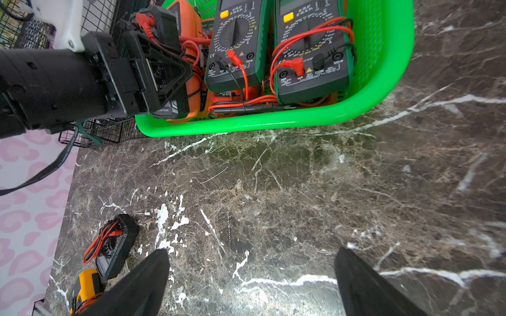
(1) Is the separation between the green basket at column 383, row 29 and the tool tip below 110 millimetres? Yes or no?
Solution: no
(2) Is the separation between the black multimeter at column 241, row 20 and the tool tip below 380 millimetres? Yes or no?
Solution: yes
